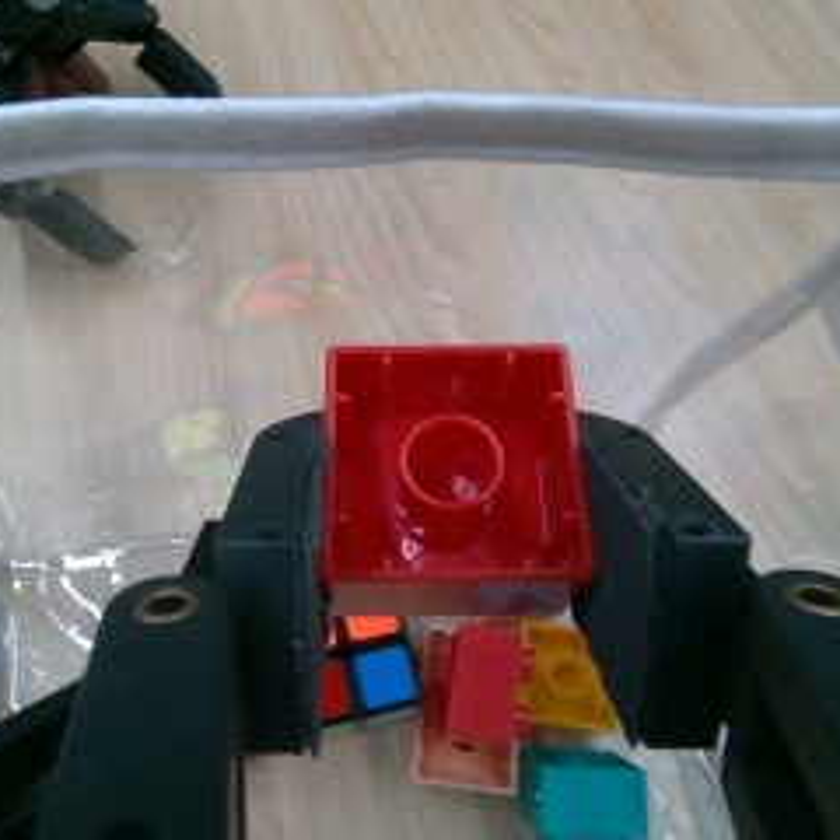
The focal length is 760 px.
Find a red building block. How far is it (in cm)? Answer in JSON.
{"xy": [428, 393], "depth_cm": 11.3}
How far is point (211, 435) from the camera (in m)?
0.301
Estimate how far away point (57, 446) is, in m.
0.297
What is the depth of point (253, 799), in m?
0.245
